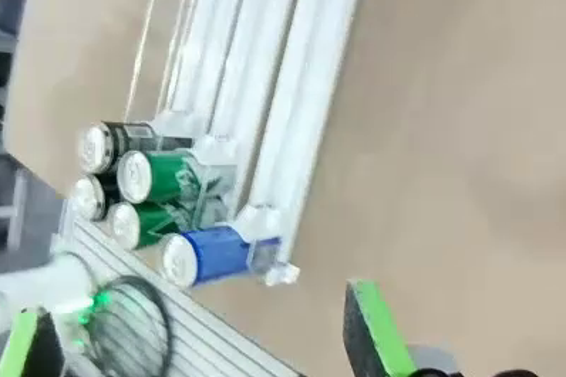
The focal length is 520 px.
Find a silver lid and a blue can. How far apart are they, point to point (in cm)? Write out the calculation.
Silver lid: at (178, 253), depth ≈ 47.0 cm
Blue can: at (211, 253), depth ≈ 46.9 cm
Difference across the image ≈ 3.0 cm
Depth difference = 47.0 - 46.9 = 0.1 cm
Distance = √(difference across the image² + depth difference²) = √(3.0² + 0.1²) = 3.0 cm
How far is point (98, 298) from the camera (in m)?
1.00
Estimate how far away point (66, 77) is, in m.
0.84
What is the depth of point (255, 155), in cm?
58.2
